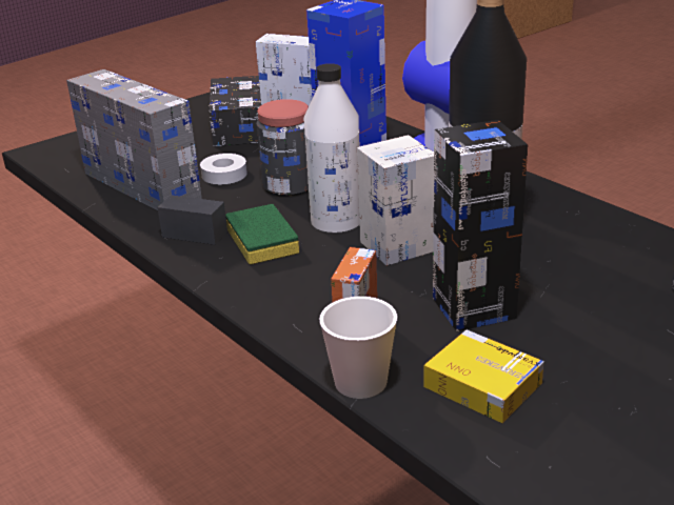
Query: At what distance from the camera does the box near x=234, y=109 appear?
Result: 1.41 metres
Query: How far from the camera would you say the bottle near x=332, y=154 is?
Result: 1.12 metres
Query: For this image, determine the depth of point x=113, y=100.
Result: 1.22 metres
